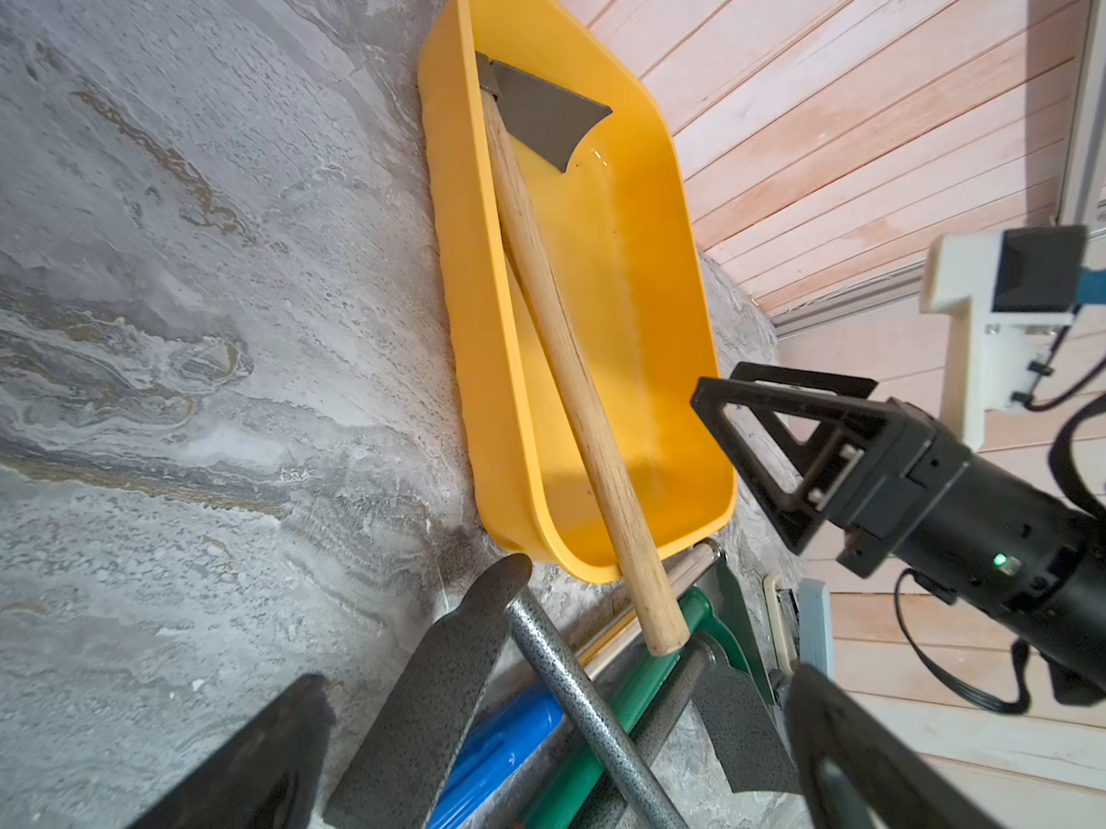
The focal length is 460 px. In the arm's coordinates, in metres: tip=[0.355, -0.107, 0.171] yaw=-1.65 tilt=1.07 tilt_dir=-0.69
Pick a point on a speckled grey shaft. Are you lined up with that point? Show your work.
Speckled grey shaft: at (542, 646)
Spot straight below the gripper: (290, 641)
Offset right in the picture ≈ 0.108 m
Offset up in the picture ≈ -0.005 m
Picture right, in the arm's axes = (cos(yaw), sin(yaw)) = (cos(-1.65), sin(-1.65)) = (-0.079, -0.997)
Picture up, in the arm's axes = (-sin(yaw), cos(yaw)) = (0.997, -0.079)
Move = offset right × picture right + offset up × picture up = 0.108 × (-0.079, -0.997) + (-0.005) × (0.997, -0.079) = (-0.014, -0.107) m
Target = tip + move = (0.355, -0.107) + (-0.014, -0.107) = (0.341, -0.214) m
Length of the move = √((-0.014)² + (-0.107)²) = 0.108 m
Lined up (within 0.02 m)? 0.108 ≥ 0.02, so no
